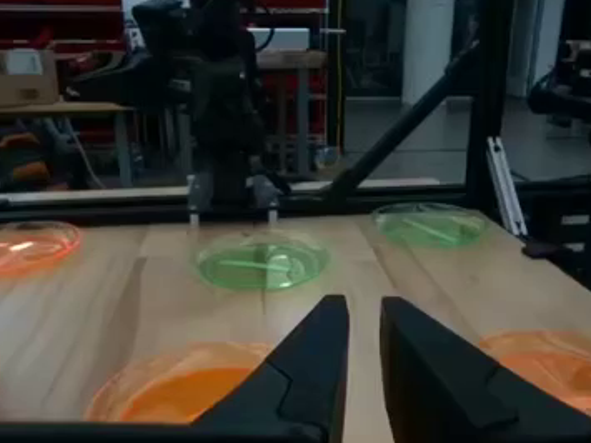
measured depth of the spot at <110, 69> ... 23.4 inches
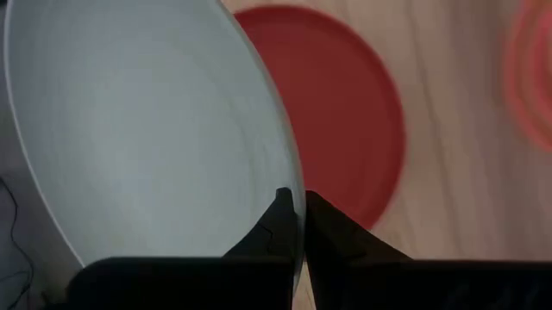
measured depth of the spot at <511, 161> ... 6.8 inches
